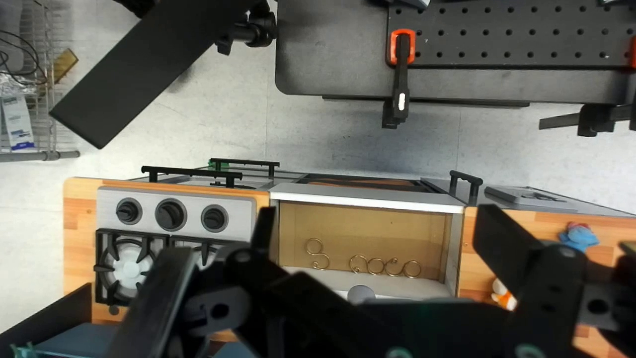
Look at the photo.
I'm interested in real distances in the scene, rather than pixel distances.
What distance is there between the point at [543, 299] and the point at [398, 21]? A rough figure will do. Don't use digits.

four hundred thirty-eight millimetres

What's the depth to the point at [398, 21]? A rough figure will do. Don't use digits.

four hundred fifty-eight millimetres

Give me the depth of the point at [610, 55]. A rough figure will do. Don't use digits.

four hundred thirty millimetres

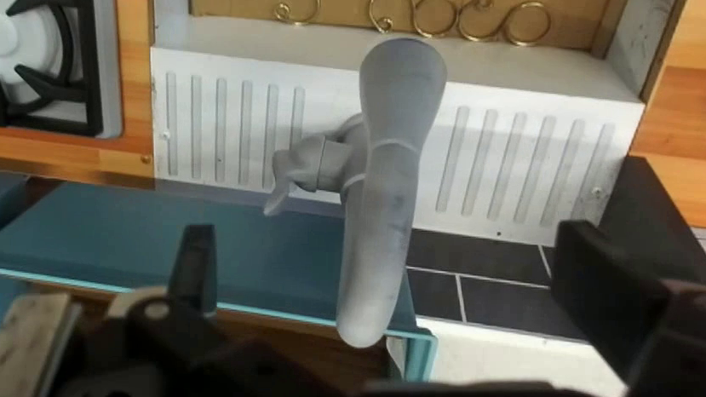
What distance is there between the point at [310, 262] and the teal planter at [106, 227]? A rough figure will do. Don't use digits.

one hundred thirty-nine millimetres

What's the depth to the point at [339, 8]? A rough figure will do. Don't use digits.

four hundred ninety-four millimetres

Give me the depth of the teal planter at [106, 227]. A rough figure will do. Don't use digits.

three hundred ninety-seven millimetres

